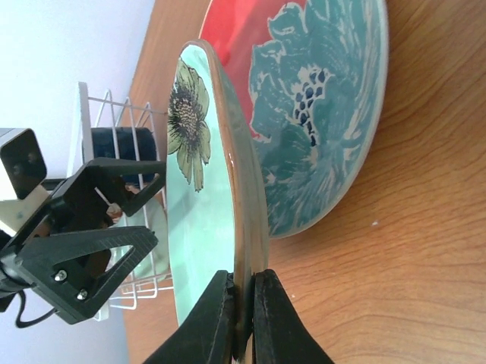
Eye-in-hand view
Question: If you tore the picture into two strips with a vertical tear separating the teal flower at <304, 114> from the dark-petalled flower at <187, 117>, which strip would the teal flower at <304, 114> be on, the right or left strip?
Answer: Right.

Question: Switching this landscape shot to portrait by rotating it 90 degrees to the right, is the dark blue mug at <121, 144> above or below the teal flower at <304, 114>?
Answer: Above.

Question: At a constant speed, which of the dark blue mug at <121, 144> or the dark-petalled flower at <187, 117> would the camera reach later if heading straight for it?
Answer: The dark blue mug.

